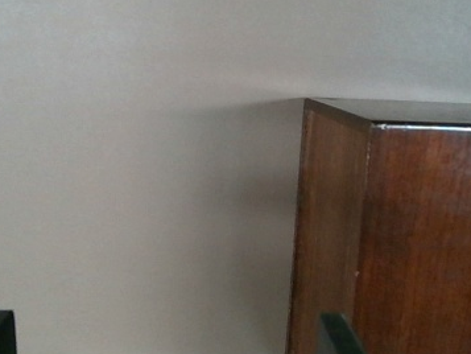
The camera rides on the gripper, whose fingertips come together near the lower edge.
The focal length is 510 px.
**Question:** Estimate the left/right move needed to align the gripper with the box near (470, 272). Tell me briefly.
**Answer:** Around 214 mm to the right.

**Question:** If the gripper moves 100 mm in the direction it points, is it still short of the box near (470, 272), or not?
**Answer:** Yes

